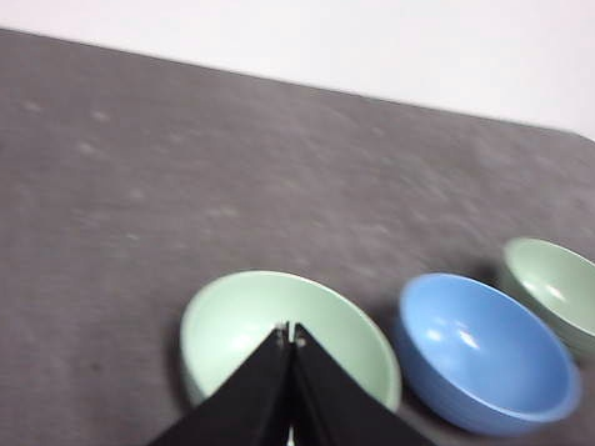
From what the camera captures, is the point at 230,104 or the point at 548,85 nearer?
the point at 230,104

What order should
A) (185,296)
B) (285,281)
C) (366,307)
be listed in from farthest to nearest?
(366,307), (185,296), (285,281)

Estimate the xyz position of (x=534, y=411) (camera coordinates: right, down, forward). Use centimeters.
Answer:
(16.5, 13.2, 40.0)

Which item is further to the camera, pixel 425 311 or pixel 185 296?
pixel 425 311

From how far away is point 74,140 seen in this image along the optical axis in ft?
1.821

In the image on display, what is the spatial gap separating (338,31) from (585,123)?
0.599 metres

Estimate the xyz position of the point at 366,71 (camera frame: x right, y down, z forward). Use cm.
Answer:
(11.1, -24.3, 91.7)

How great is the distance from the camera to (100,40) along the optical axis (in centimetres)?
75.2

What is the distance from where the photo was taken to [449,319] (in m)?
0.478

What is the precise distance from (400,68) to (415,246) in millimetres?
429

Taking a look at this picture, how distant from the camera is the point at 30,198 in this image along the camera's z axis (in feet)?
1.522

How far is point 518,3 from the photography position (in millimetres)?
923

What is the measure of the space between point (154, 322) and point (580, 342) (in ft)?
1.148

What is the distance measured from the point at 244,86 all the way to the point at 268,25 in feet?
0.309

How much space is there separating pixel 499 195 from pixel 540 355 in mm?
381

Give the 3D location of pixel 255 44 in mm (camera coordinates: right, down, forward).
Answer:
(-61, -260, 826)

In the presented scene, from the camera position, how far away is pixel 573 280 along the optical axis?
1.944 feet

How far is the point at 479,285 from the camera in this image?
0.478m

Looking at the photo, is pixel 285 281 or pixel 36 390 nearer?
pixel 36 390

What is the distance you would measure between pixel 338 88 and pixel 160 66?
0.292 m

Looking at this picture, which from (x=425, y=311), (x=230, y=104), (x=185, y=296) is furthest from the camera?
(x=230, y=104)

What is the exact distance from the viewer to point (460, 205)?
727 mm

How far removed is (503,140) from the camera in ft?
3.266
